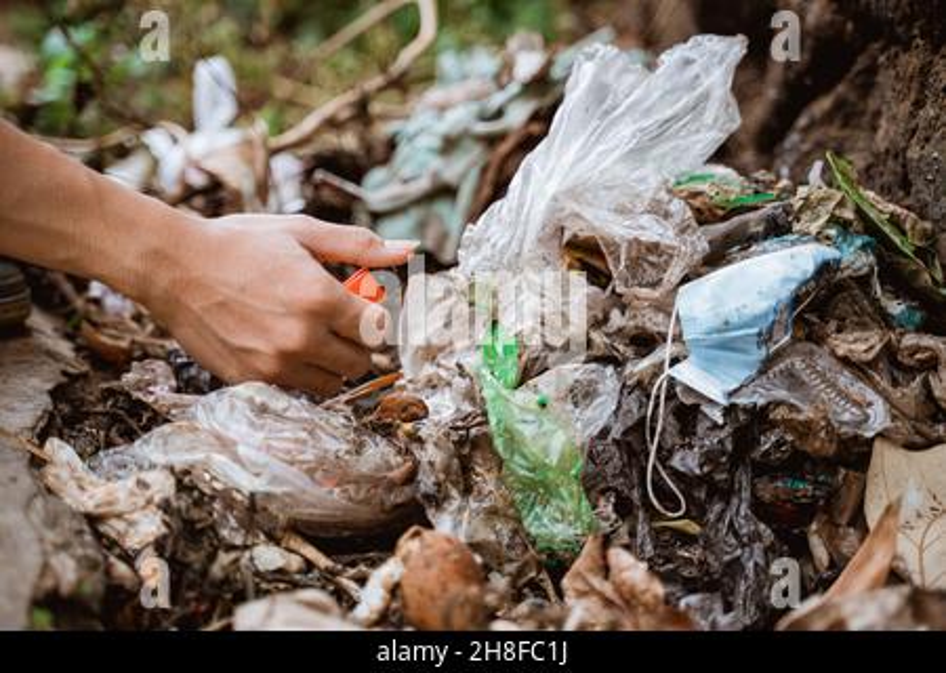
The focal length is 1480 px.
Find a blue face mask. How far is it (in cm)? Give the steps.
Location: (743, 316)
Opposite edges: (682, 381), (812, 242)
Apparent span = √((812 - 682)² + (381 - 242)²) = 190 px
Real span ≈ 9.8 cm
Depth = focal length × real span / apparent span = 1480 × 9.8 / 190 = 76.3 cm
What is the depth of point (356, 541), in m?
0.783
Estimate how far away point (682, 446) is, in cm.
76.3
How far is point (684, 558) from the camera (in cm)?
75.9
